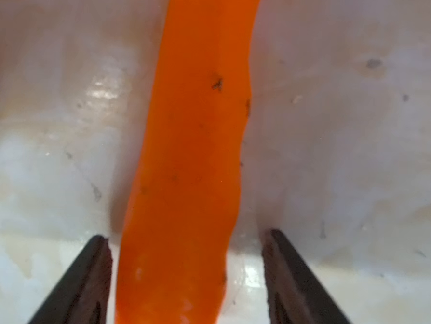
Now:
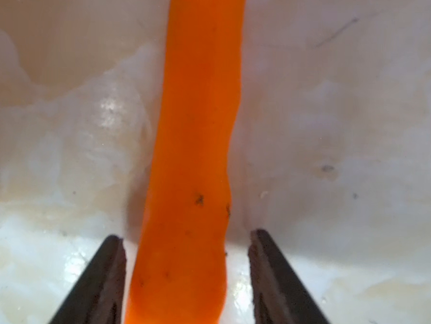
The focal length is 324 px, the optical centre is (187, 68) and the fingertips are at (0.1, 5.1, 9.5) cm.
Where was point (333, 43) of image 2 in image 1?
out of view
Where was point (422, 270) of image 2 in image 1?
out of view
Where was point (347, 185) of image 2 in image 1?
[397, 84]
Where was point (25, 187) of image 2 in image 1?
[23, 99]
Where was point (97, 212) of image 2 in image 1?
[105, 129]
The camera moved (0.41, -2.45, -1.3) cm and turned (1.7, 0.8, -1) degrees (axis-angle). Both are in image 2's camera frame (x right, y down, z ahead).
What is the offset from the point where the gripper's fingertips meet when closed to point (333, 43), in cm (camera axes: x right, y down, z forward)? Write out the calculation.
In image 1: out of view, so can't triangulate
Estimated depth: about 8.2 cm
Right of the camera = (x - centre x) * depth / focal length = (333 - 187) * 8.2 / 324 = 3.7 cm
Down from the camera = (y - centre y) * depth / focal length = (43 - 68) * 8.2 / 324 = -0.6 cm
Offset = (right, down, depth) - fingertips = (3.7, -0.6, 8.2) - (0.1, 5.1, 9.5) = (3.6, -5.7, -1.3) cm
Between the fingers? no
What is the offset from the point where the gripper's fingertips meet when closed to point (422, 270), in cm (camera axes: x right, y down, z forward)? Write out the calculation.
In image 1: out of view, so can't triangulate
Estimated depth: about 10.1 cm
Right of the camera: about 7.4 cm
Down from the camera: about 5.9 cm
Offset = (right, down, depth) - fingertips = (7.4, 5.9, 10.1) - (0.1, 5.1, 9.5) = (7.3, 0.8, 0.6) cm
Between the fingers? no
